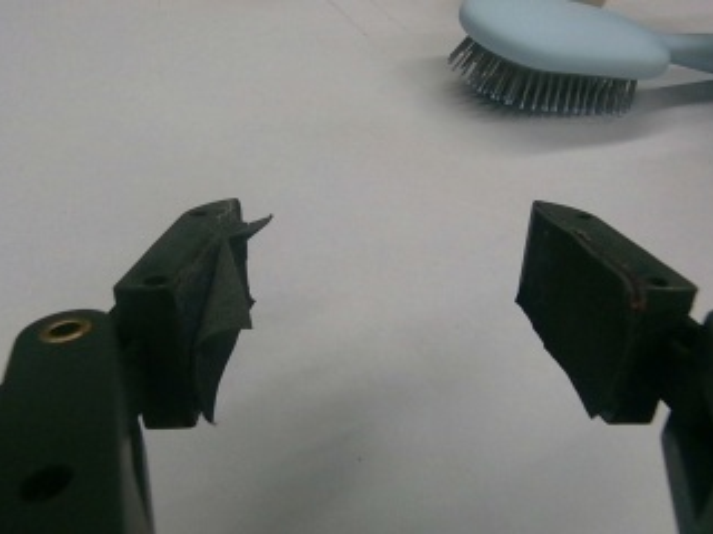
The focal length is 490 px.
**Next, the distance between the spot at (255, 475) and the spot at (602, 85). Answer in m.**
~0.251 metres

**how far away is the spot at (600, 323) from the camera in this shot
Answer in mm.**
~83 millimetres

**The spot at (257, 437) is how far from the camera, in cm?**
~12.9 centimetres

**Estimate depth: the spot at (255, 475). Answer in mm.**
~122 millimetres

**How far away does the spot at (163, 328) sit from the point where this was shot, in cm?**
~7.4 centimetres

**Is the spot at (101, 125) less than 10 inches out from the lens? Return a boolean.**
True

